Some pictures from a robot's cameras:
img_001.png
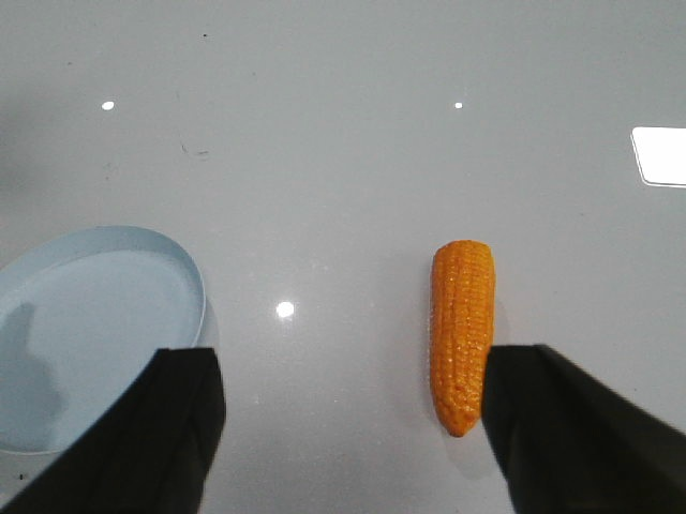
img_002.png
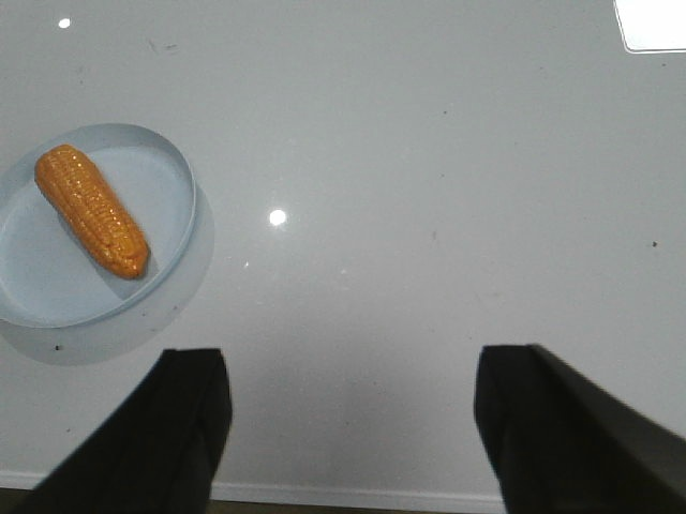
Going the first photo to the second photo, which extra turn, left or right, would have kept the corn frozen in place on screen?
left
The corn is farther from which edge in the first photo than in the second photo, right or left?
left
